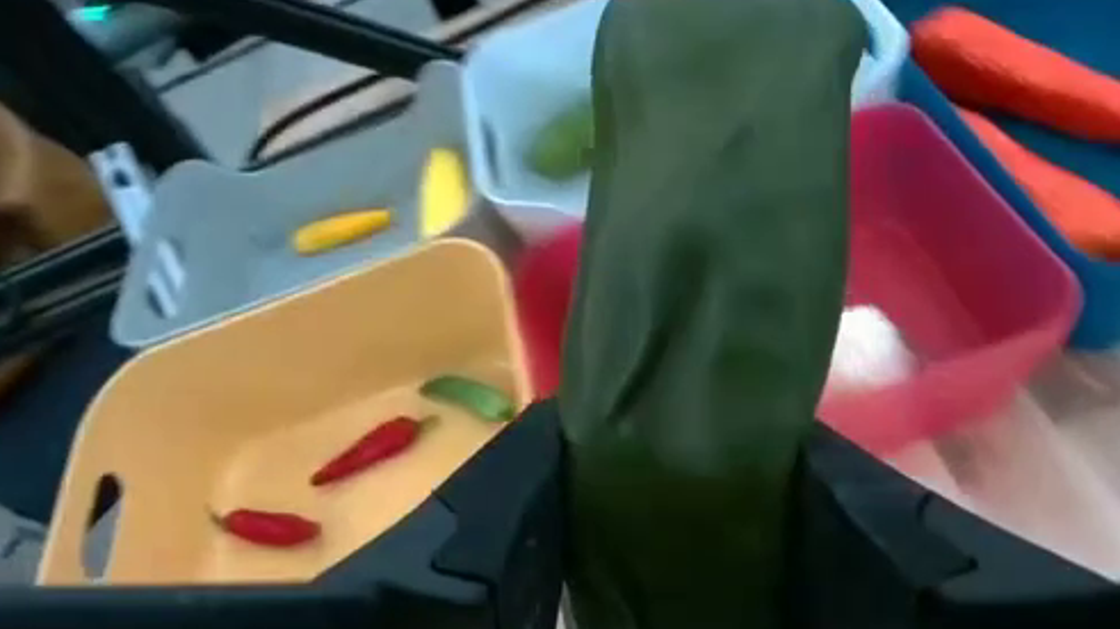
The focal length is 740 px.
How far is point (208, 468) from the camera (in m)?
0.371
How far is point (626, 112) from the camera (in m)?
0.089
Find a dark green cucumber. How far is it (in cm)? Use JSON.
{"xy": [710, 283], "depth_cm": 8.5}
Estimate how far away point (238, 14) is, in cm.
38.2
